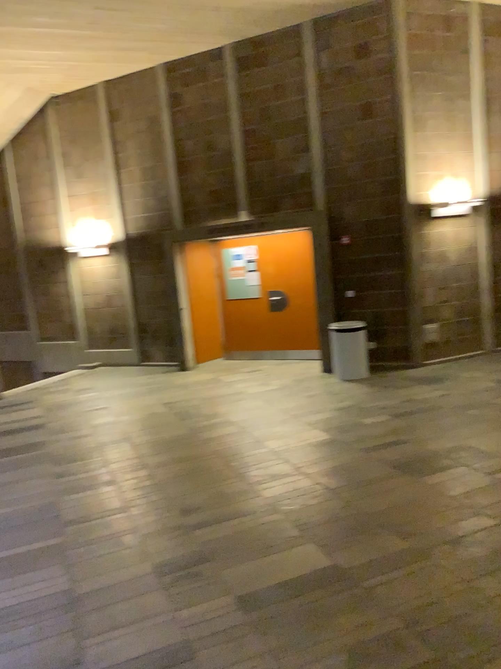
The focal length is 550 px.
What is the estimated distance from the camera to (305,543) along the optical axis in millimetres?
3254

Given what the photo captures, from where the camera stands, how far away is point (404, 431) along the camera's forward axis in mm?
4949

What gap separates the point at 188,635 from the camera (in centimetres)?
258

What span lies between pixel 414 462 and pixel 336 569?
61.5 inches

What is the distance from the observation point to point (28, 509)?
4070 mm

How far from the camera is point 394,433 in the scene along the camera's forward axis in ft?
16.1

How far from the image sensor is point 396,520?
3.42 meters

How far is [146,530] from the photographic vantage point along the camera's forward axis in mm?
3600

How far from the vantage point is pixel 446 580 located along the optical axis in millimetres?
2770

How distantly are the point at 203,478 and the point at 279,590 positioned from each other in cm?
166

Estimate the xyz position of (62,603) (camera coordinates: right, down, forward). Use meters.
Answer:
(-0.98, 1.44, 2.90)

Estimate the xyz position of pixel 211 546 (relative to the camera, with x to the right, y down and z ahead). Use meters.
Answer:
(-0.23, 1.31, 3.32)

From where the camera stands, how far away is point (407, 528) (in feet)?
10.9

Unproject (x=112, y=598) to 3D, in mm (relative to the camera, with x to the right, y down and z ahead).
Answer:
(-717, 1417, 2898)
